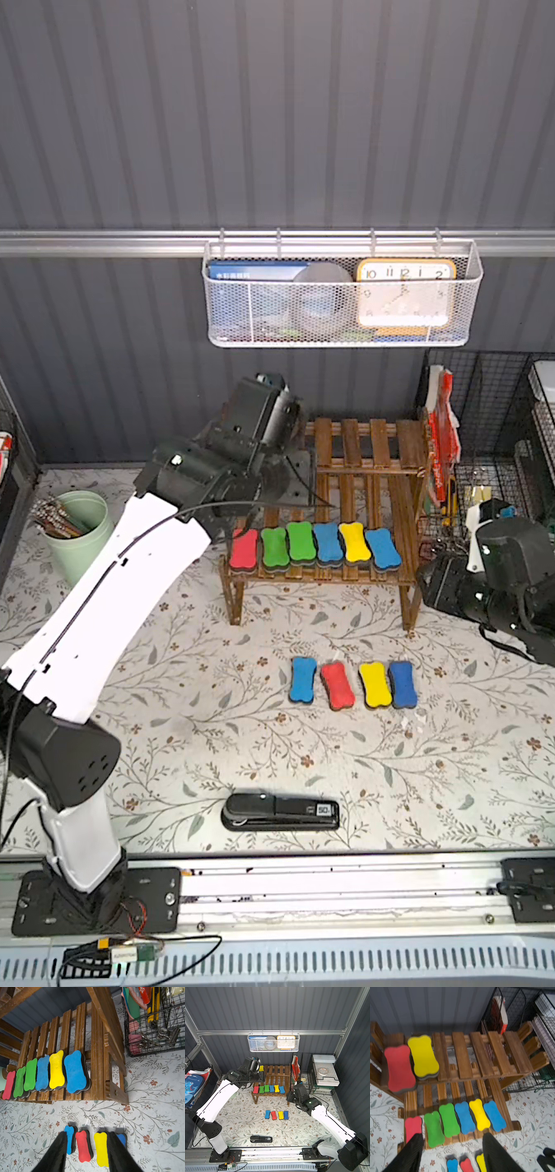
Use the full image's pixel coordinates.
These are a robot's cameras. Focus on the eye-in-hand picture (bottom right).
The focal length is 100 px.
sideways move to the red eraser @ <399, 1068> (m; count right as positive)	-0.075
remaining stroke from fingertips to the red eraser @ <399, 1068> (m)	0.079
